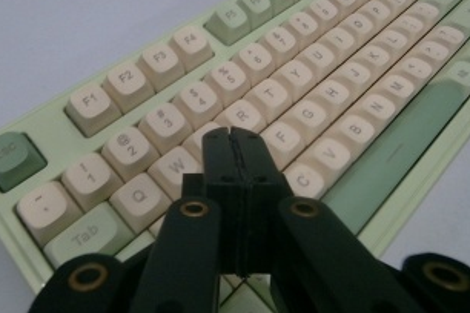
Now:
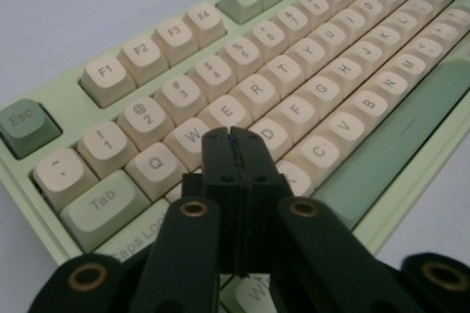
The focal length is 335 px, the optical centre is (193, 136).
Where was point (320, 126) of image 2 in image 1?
[305, 154]
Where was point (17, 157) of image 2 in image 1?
[2, 190]
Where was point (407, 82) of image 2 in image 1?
[395, 105]
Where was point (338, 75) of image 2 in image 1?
[325, 100]
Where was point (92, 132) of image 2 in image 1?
[76, 165]
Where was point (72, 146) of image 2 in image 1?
[56, 178]
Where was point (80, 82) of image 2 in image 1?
[65, 110]
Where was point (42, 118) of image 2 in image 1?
[25, 151]
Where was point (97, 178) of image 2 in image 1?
[81, 211]
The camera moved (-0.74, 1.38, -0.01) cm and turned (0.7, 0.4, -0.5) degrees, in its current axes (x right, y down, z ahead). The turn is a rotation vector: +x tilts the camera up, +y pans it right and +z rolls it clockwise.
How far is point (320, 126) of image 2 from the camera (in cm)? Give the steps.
In image 1: (305, 154)
Lens distortion: small
With the camera's turn undone = (305, 154) rotated by (-0.7, -0.4, 0.5) degrees = (302, 159)
Parallax in y = 159 − 126 = 33 px
Pixels from centre = 159 − 136 = 23 px
Depth = (focal length × move down − pixels from centre × move ahead) ÷ parallax = (335 × 1.38 − 23 × (-0.01)) ÷ 33 = (462.3 − (-0.23)) ÷ 33 = 462.53 ÷ 33 = 14.0 cm
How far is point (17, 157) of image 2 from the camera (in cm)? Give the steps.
In image 1: (2, 190)
Lens distortion: small
With the camera's turn undone = (2, 190) rotated by (-0.7, -0.4, 0.5) degrees = (-2, 193)
Parallax in y = 193 − 157 = 36 px
Pixels from centre = 193 − 136 = 57 px
Depth = (focal length × move down − pixels from centre × move ahead) ÷ parallax = (335 × 1.38 − 57 × (-0.01)) ÷ 36 = (462.3 − (-0.57)) ÷ 36 = 462.87 ÷ 36 = 12.9 cm
